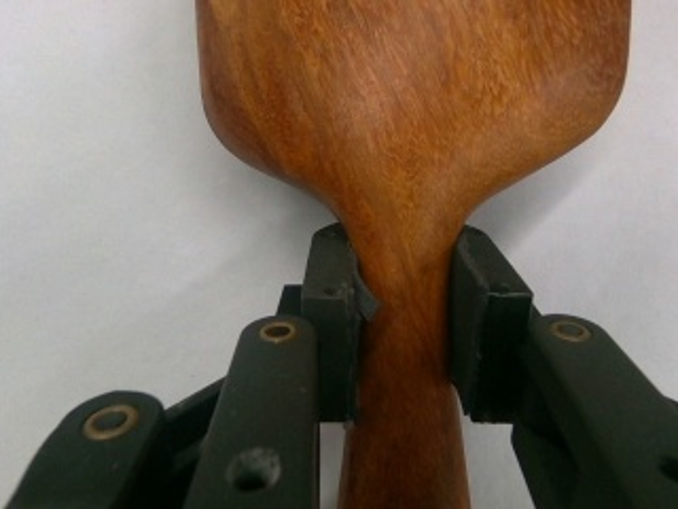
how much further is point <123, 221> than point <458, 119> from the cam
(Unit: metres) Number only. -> 0.036
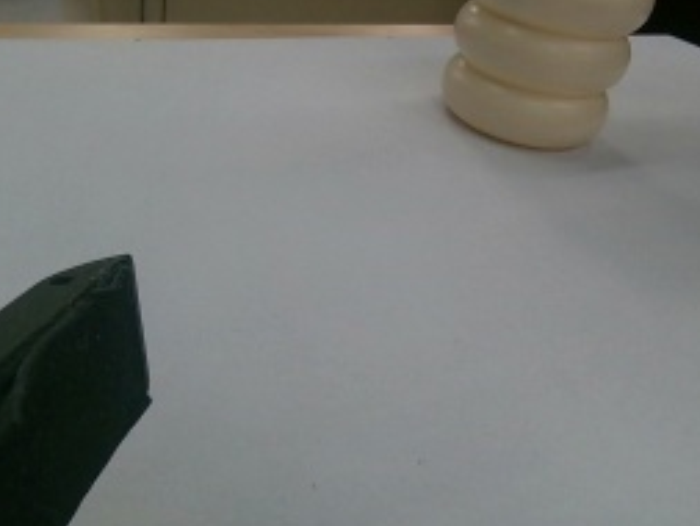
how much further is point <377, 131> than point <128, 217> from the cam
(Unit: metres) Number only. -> 0.099
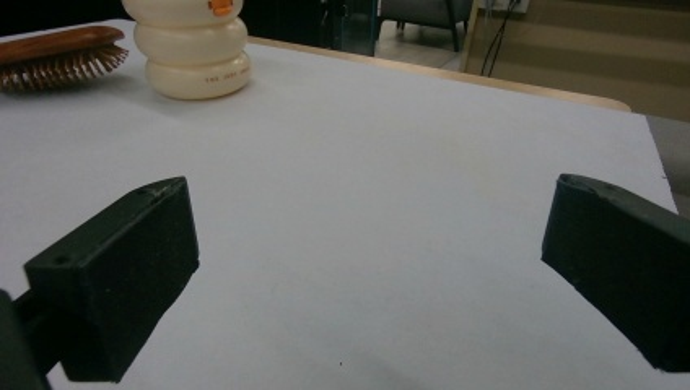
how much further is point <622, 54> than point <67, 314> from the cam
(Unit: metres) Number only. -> 1.133
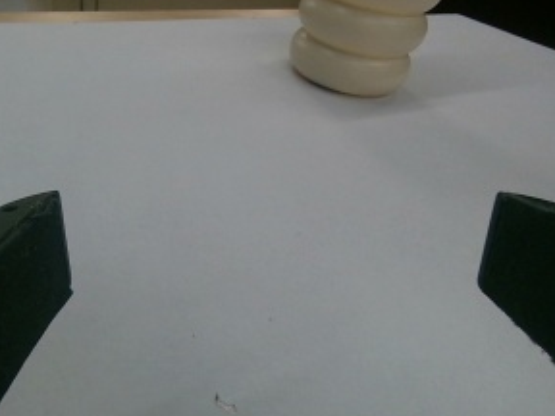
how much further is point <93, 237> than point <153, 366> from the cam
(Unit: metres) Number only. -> 0.036
